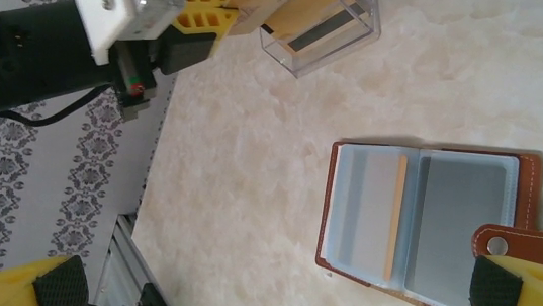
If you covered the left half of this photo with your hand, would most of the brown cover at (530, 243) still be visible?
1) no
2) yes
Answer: 2)
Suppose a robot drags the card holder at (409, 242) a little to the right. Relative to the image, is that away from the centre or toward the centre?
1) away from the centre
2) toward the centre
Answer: 1)
